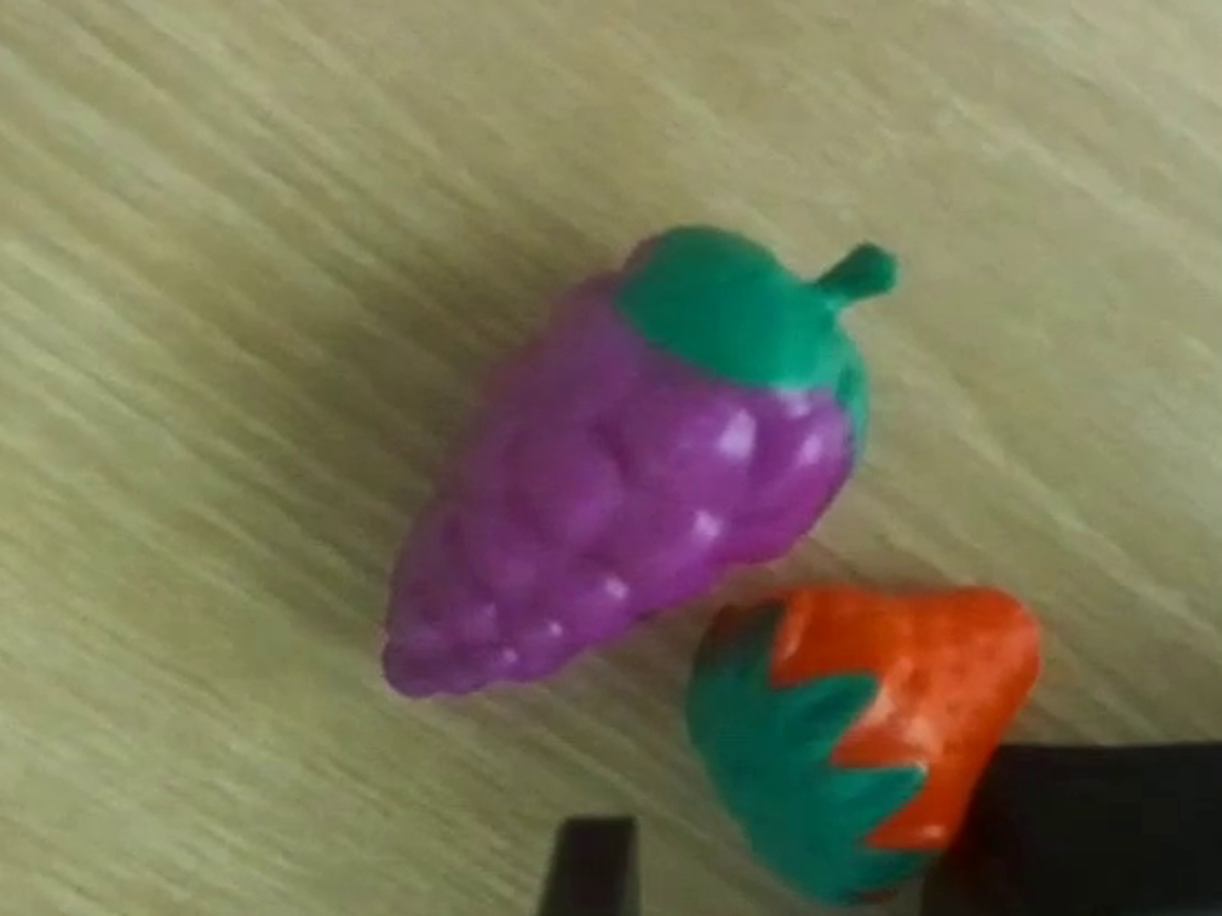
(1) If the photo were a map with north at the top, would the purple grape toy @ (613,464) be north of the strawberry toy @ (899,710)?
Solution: yes
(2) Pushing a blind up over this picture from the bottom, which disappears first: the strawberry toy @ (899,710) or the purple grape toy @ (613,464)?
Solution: the strawberry toy
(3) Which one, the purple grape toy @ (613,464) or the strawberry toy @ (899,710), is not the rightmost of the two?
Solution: the purple grape toy
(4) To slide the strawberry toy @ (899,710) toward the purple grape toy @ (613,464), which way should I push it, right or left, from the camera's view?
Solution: left
